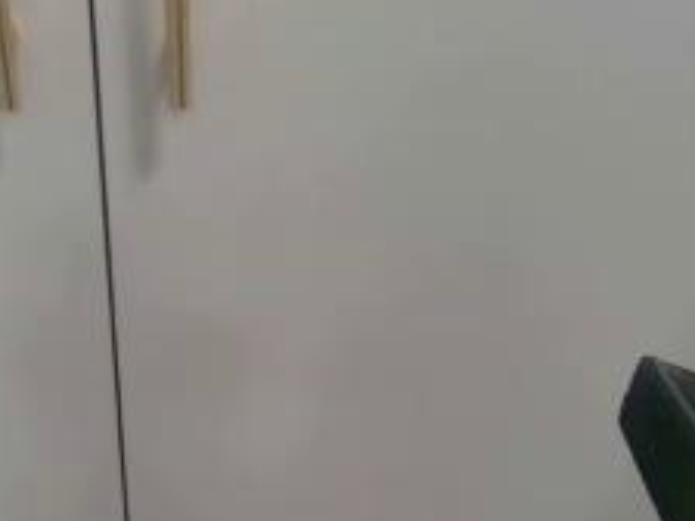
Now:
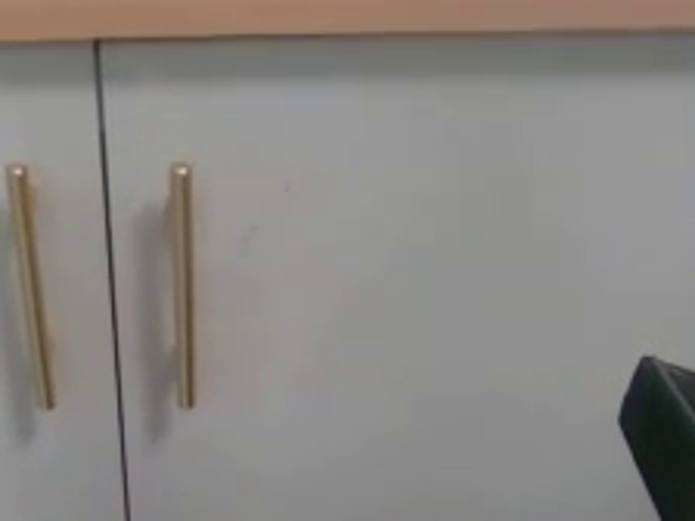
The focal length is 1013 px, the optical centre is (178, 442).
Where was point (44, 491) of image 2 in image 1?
[12, 246]
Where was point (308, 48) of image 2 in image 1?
out of view
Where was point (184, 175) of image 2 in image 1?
out of view
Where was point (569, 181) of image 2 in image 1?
out of view
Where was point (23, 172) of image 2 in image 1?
out of view
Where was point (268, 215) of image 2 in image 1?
out of view
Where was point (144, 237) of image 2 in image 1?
out of view
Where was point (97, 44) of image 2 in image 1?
out of view
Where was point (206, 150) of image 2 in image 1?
out of view
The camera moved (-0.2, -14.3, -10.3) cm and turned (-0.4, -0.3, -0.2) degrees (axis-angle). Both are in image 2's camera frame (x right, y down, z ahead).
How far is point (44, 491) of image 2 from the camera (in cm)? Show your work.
Same point in image 1: (12, 246)
Lens distortion: small
With the camera's turn undone = (12, 246) rotated by (0.4, 0.3, 0.2) degrees = (18, 238)
Parallax in y = 238 - 491 = -253 px
Pixels from centre = 238 - 442 = -204 px
Depth = (focal length * move down - pixels from centre * move ahead) / parallax = (1013 * (-14.3) - (-204) * (-10.3)) / (-253) = (-14485.9 - 2101.2) / (-253) = -16587.1 / (-253) = 65.6 cm
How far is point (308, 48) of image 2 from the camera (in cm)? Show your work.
Same point in image 1: out of view, so can't triangulate
Depth ~ 47.9 cm
